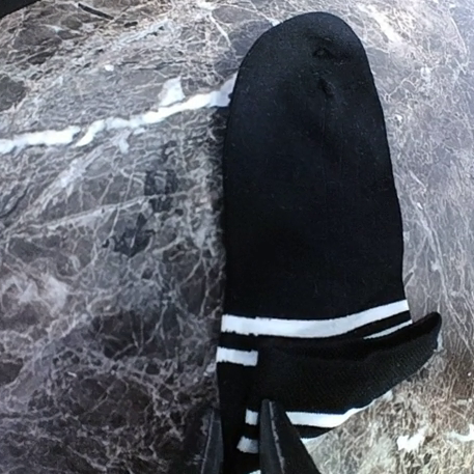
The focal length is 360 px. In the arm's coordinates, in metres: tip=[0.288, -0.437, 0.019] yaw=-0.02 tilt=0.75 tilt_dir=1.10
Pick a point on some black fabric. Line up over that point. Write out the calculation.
Black fabric: pixel (314, 227)
Where the gripper would land: (232, 412)
Error right in the picture ~ 0.030 m
Error up in the picture ~ 0.059 m
Picture right, in the arm's axes = (cos(yaw), sin(yaw)) = (cos(-0.02), sin(-0.02)) = (1.000, -0.020)
Picture up, in the arm's axes = (-sin(yaw), cos(yaw)) = (0.020, 1.000)
Move = error right * picture right + error up * picture up = 0.030 * (1.000, -0.020) + 0.059 * (0.020, 1.000) = (0.031, 0.058) m
New position = tip + move = (0.288, -0.437) + (0.031, 0.058) = (0.319, -0.379) m
Distance to move = sqrt(0.031**2 + 0.058**2) = 0.066 m
Lined up before the move (within 0.02 m)? 0.066 >= 0.02, so no
